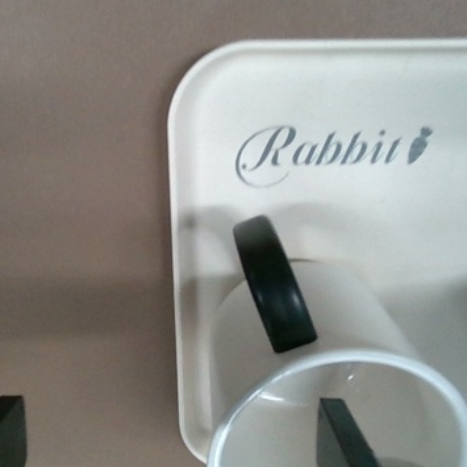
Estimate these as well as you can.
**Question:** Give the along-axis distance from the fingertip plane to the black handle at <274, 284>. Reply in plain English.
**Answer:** Counting only the direction the gripper points, the black handle at <274, 284> is ahead of the jaw tips by 1.1 cm.

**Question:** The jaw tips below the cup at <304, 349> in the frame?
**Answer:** Yes.

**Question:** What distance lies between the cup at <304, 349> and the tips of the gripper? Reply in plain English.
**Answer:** The cup at <304, 349> sits 5.1 cm from the gripper's fingertips.

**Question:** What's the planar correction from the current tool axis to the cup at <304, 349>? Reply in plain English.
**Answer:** The alignment correction needed for the cup at <304, 349> in the gripper frame is 4.5 cm to the right and 2.3 cm up.

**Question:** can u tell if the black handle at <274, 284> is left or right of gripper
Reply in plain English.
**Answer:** To grasp the black handle at <274, 284>, the jaws have to slide right.

